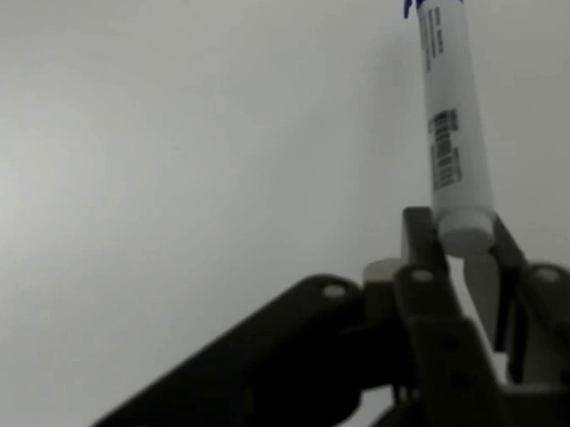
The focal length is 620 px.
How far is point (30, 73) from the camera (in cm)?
33.7
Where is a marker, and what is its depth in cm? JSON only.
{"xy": [463, 216], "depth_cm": 14.9}
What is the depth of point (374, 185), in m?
0.35
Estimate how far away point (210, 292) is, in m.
0.37
